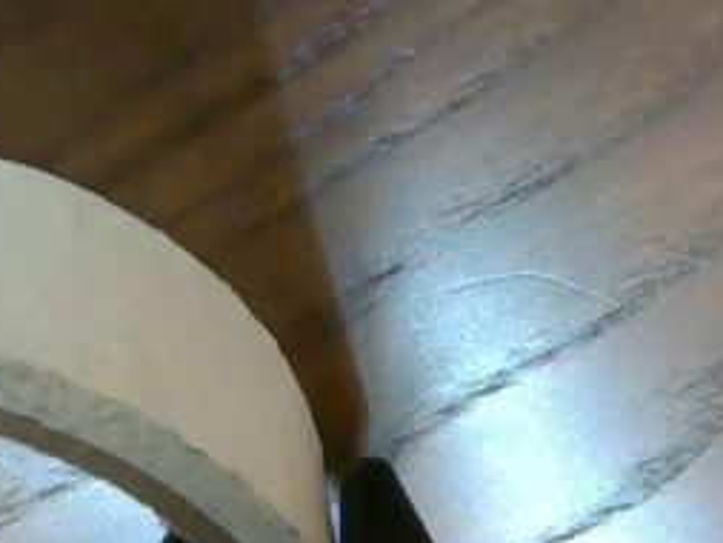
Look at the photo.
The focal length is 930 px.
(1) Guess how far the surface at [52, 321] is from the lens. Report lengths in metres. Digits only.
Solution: 0.063
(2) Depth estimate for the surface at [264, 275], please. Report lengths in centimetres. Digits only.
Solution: 8.6
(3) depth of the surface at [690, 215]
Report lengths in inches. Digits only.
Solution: 3.5
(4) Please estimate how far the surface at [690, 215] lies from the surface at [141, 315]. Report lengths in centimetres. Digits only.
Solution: 5.2
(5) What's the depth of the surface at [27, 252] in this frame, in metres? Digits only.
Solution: 0.066
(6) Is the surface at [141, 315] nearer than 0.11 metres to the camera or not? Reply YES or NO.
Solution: YES
